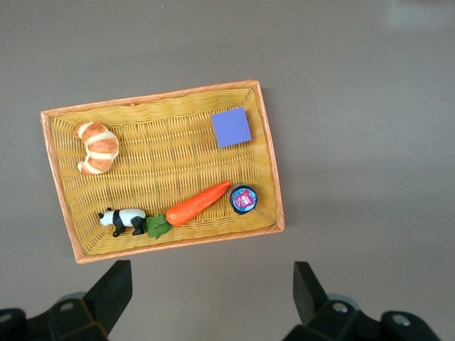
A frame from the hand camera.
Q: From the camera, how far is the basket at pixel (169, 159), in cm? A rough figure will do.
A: 56 centimetres
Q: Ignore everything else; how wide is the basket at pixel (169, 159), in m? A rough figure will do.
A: 0.28 metres
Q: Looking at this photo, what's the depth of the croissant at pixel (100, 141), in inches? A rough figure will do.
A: 20 inches
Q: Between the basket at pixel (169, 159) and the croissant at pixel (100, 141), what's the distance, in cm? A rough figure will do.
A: 13 centimetres
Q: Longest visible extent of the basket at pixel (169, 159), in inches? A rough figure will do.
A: 16 inches
